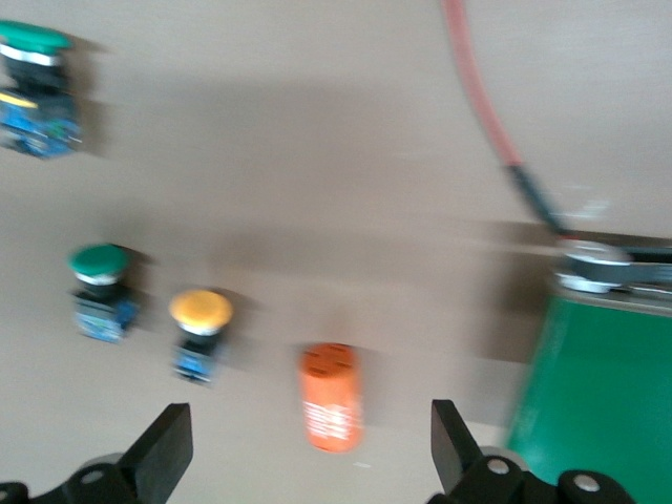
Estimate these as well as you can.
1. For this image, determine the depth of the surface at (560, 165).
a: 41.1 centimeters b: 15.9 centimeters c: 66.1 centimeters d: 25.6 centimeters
d
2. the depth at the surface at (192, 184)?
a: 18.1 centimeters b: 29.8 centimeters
b
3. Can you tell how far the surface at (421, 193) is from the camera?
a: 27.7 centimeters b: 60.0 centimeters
a
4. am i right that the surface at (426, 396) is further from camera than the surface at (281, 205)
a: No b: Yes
b
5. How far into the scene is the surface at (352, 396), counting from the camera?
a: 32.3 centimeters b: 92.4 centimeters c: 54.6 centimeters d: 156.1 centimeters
a
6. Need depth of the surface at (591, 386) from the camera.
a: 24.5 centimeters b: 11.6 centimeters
a
